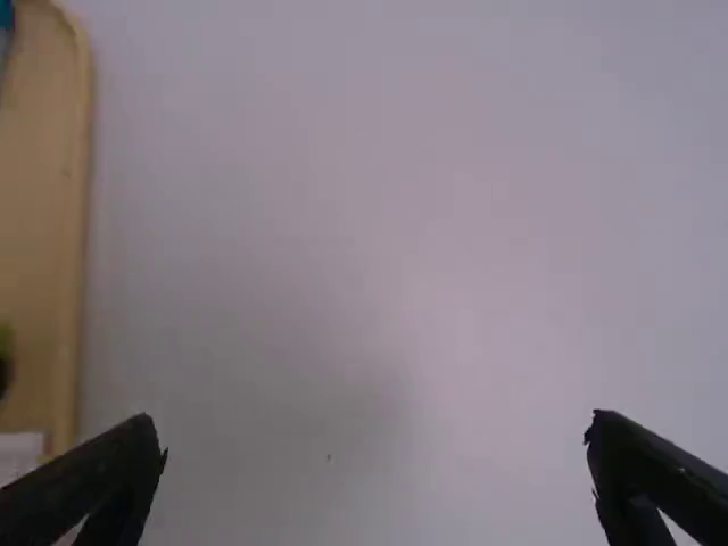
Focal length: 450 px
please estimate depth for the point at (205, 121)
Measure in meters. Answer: The depth of the point at (205, 121) is 0.187 m.
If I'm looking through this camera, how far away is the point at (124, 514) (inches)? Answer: The camera sees the point at (124, 514) at a depth of 3.2 in.
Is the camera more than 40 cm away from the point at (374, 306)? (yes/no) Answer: No
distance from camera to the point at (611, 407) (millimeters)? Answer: The depth of the point at (611, 407) is 197 mm.
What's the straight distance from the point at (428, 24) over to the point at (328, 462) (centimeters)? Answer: The direct distance between the point at (428, 24) and the point at (328, 462) works out to 20.0 cm.
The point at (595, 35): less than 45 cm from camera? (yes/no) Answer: Yes
